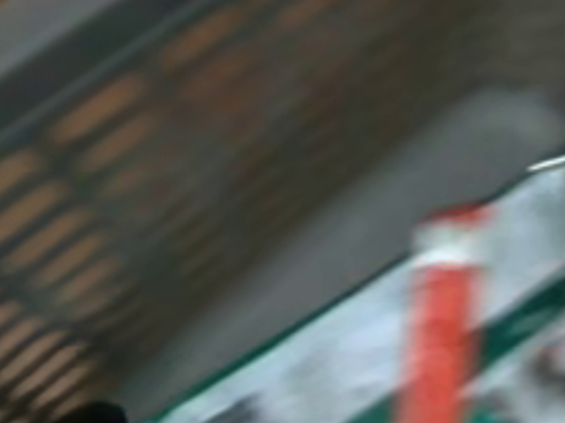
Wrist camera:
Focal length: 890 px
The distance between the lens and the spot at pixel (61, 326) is 37.0 cm.
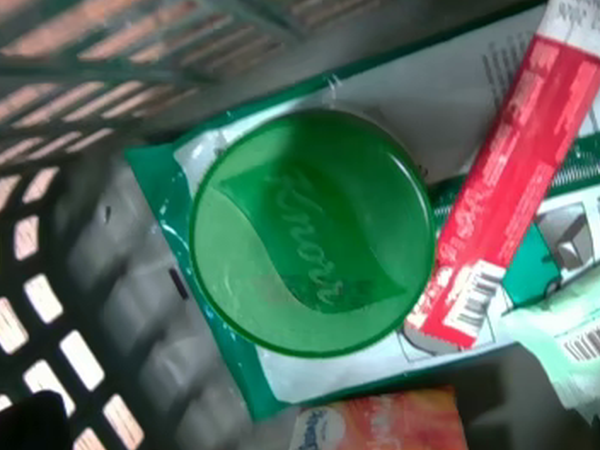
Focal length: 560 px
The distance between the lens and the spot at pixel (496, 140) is 20.7 cm.
